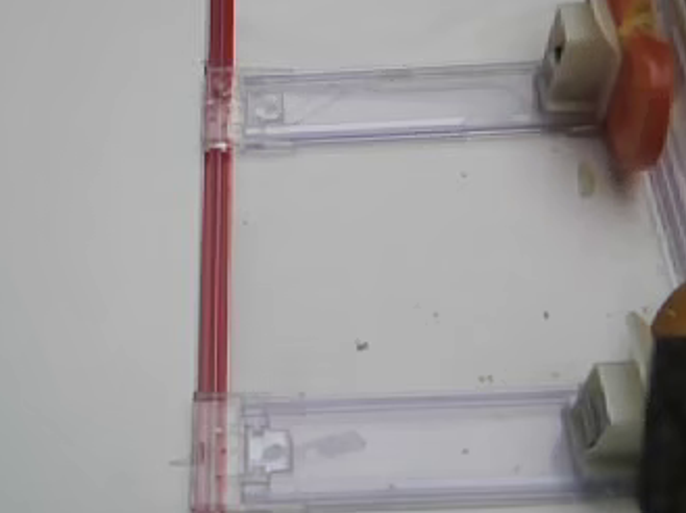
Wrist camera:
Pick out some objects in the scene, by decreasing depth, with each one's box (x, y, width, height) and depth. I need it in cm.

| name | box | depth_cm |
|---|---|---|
| clear plastic rail | [206, 63, 388, 87] | 40.8 |
| white plastic block | [538, 2, 81, 111] | 37.0 |
| tomato slice | [605, 33, 71, 140] | 34.4 |
| white plastic block | [567, 361, 77, 104] | 29.1 |

